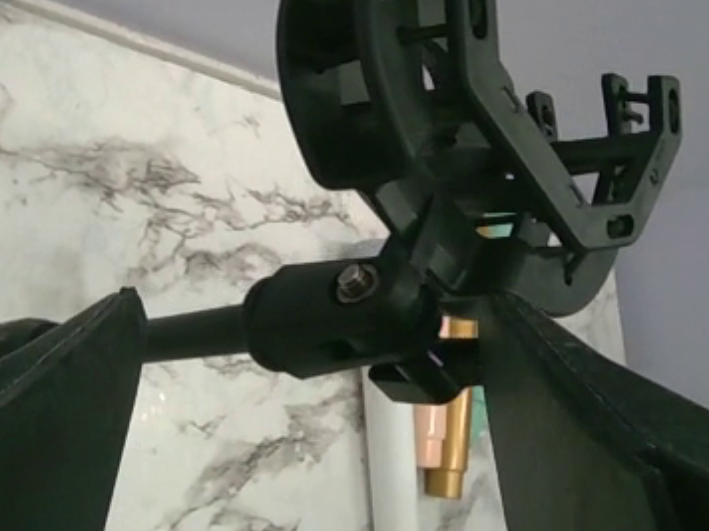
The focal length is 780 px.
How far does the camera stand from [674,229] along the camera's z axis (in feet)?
3.218

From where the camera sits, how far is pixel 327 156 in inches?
6.10

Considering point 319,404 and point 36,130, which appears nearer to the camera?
point 36,130

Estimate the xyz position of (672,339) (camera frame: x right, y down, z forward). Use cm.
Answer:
(39.4, 9.0, 97.4)

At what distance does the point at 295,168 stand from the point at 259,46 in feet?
0.300

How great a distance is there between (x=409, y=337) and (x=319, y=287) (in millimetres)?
20

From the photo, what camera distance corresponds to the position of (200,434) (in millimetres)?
452

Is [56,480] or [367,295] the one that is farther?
[367,295]

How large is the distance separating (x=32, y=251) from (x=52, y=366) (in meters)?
0.308

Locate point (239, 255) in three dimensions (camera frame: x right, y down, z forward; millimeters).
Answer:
(-73, -7, 496)

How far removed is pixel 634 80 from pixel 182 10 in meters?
0.346

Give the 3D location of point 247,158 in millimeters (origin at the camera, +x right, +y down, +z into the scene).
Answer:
(-71, -72, 515)

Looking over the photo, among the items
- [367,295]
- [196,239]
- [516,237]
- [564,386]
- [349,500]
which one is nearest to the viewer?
[564,386]

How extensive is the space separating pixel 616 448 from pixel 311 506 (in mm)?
458

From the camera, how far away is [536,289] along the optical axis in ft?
0.564

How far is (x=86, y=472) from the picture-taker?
0.117m

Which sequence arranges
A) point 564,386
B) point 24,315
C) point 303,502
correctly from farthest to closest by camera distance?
point 303,502, point 24,315, point 564,386

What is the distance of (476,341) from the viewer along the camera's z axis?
15.8cm

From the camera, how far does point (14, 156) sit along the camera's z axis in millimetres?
386

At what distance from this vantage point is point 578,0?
45.9 cm

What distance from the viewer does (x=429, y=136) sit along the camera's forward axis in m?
0.148

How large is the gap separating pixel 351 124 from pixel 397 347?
0.045 meters

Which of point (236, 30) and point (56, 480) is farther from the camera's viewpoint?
point (236, 30)
